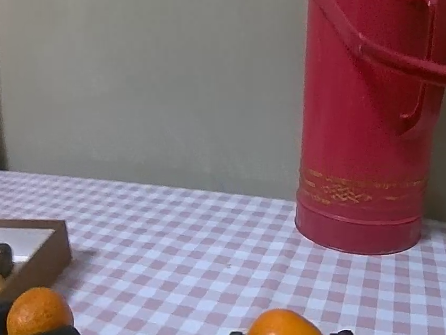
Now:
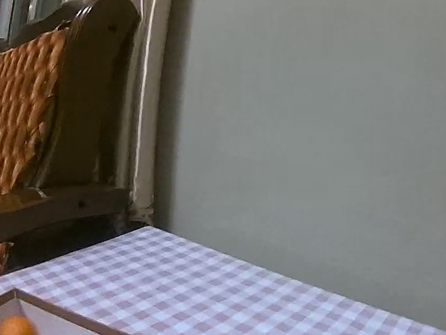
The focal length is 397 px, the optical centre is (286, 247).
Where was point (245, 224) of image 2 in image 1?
[50, 148]
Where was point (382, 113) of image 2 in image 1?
[115, 39]
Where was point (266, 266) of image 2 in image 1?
[69, 175]
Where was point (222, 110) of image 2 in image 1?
[23, 68]
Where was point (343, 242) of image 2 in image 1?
[109, 140]
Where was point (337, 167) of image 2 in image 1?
[95, 86]
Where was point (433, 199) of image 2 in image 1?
[158, 91]
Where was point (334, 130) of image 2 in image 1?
[89, 61]
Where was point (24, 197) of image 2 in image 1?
out of view
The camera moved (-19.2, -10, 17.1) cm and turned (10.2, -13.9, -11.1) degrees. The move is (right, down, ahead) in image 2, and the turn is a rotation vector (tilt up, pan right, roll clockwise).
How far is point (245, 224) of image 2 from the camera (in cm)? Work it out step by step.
In image 1: (50, 148)
Lens distortion: too large to triangulate
Estimated depth: about 60.7 cm
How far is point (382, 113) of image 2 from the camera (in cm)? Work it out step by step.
In image 1: (115, 39)
Lens distortion: too large to triangulate
Estimated depth: about 45.9 cm
